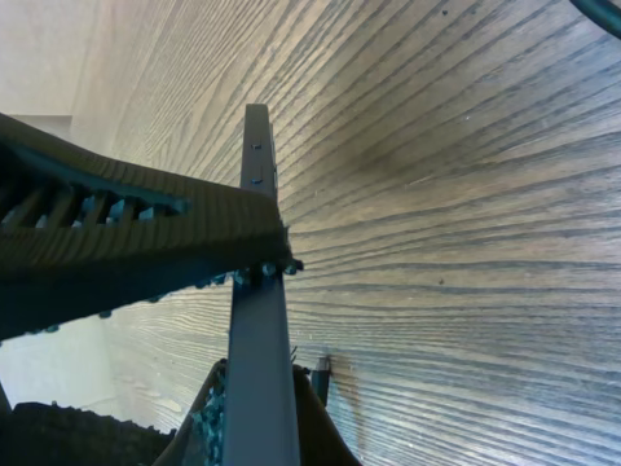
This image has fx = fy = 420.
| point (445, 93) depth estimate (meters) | 0.16 |
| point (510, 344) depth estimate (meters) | 0.16 |
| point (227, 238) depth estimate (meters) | 0.06 |
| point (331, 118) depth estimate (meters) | 0.21 |
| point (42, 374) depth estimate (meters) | 0.81 |
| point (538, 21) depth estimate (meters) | 0.13 |
